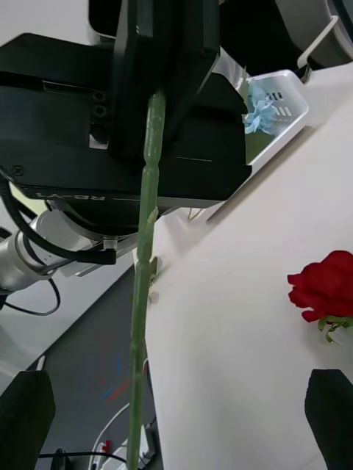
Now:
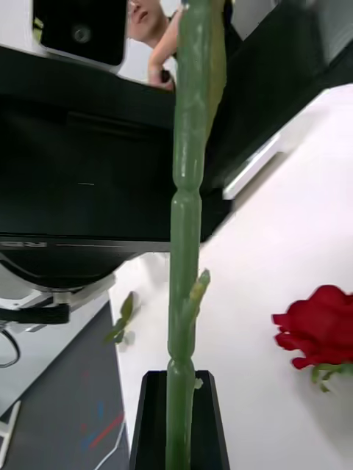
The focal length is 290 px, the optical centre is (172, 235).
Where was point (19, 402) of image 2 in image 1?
[44, 356]
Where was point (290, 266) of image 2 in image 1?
[308, 236]
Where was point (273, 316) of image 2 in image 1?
[288, 276]
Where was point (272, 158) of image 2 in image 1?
[300, 133]
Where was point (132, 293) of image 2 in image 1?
[156, 258]
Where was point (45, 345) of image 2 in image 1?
[68, 307]
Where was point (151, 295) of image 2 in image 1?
[174, 260]
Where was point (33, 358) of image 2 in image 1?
[57, 319]
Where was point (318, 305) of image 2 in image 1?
[329, 266]
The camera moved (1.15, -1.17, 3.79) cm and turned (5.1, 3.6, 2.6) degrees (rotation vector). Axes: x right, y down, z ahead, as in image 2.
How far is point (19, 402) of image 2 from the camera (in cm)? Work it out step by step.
In image 1: (44, 356)
Lens distortion: small
Corrected for the turn = (44, 356) rotated by (-5.1, -3.6, -2.6) degrees = (22, 399)
Disparity in x = 22 − 19 = 3 px, too small to triangulate
Depth by eye ≈ 272.3 cm
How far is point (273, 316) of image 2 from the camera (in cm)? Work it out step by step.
In image 1: (288, 276)
Lens distortion: small
Corrected for the turn = (288, 276) rotated by (-5.1, -3.6, -2.6) degrees = (271, 297)
Disparity in y = 297 − 316 = -19 px
Pixels from centre = 297 − 235 = 62 px
Depth = (focal length × move down − pixels from centre × move ahead) ÷ disparity = (290 × (-1.17) − 62 × 3.79) ÷ (-19) = (-339.3 − 234.98) ÷ (-19) = -574.28 ÷ (-19) = 30.2 cm
